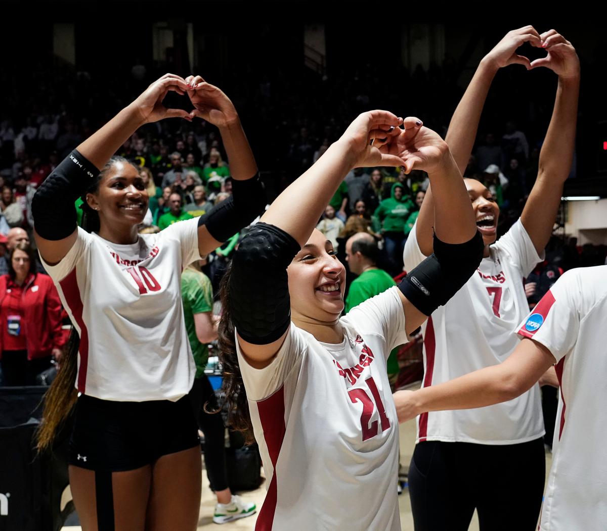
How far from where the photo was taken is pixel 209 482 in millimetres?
4965

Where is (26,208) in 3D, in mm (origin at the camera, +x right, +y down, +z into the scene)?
(-4432, -915, 11062)

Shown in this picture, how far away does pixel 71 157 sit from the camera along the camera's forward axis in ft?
7.06

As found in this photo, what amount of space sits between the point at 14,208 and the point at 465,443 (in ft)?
31.9

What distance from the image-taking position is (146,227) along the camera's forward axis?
4496 mm

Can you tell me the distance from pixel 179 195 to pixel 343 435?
325 inches

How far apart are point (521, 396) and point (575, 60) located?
1.16 meters

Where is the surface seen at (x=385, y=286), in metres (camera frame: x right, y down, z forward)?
(0.56, 0.14, 4.68)

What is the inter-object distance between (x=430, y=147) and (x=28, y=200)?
10.7 meters

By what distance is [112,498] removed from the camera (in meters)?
2.23

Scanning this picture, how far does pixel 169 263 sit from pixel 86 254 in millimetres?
302

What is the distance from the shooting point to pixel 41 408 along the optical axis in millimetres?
3352

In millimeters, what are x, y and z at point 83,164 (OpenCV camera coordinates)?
(-683, -314, 2143)

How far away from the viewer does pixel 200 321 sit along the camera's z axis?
13.3 ft

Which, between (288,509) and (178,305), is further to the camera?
(178,305)

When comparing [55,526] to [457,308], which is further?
[55,526]

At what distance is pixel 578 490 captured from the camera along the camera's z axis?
1627 millimetres

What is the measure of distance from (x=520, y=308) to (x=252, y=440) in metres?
1.21

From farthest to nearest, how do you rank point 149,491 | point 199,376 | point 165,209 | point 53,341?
point 165,209 → point 53,341 → point 199,376 → point 149,491

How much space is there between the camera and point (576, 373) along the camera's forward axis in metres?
1.67

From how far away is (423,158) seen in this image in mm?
1548

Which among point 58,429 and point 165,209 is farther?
point 165,209

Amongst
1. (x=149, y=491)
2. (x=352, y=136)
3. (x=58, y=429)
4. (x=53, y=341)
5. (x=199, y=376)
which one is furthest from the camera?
(x=53, y=341)
